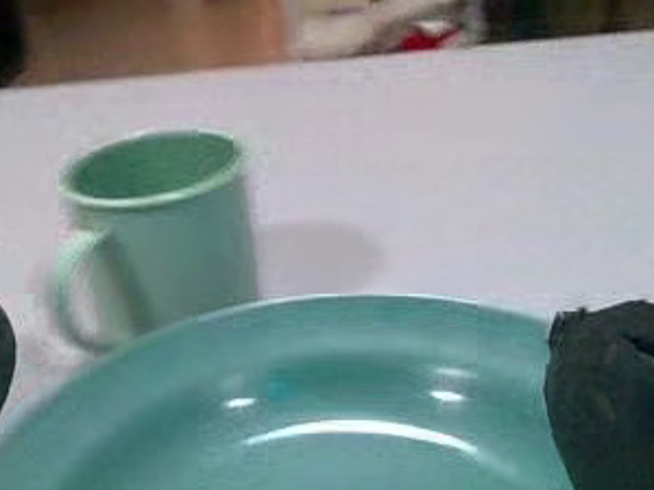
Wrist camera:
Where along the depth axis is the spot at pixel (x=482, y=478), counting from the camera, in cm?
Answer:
27.9 centimetres
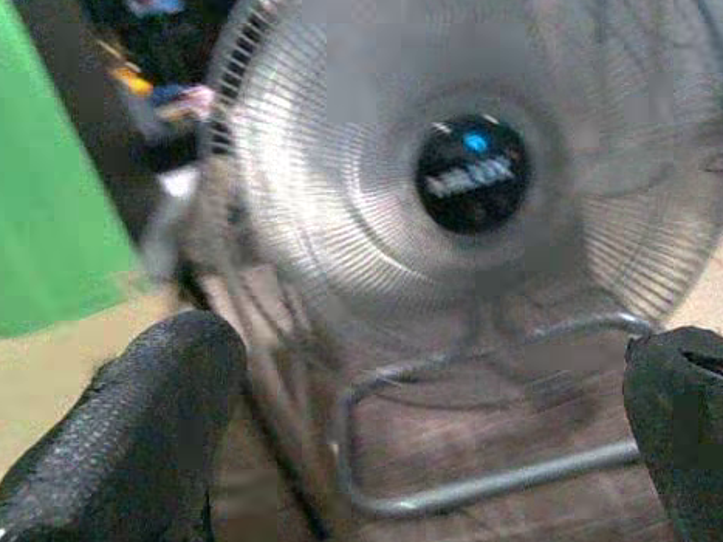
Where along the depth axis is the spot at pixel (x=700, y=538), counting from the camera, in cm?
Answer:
8.0 centimetres
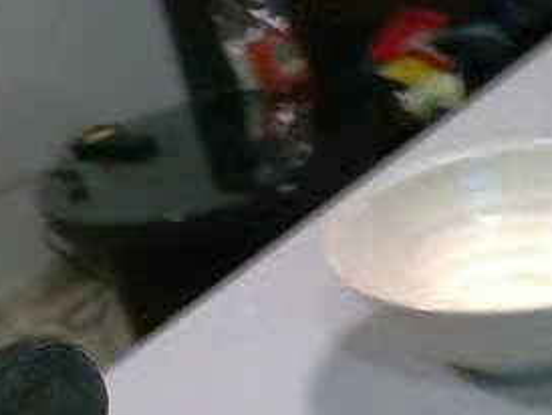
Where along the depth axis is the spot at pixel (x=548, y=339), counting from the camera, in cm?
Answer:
30.2 centimetres
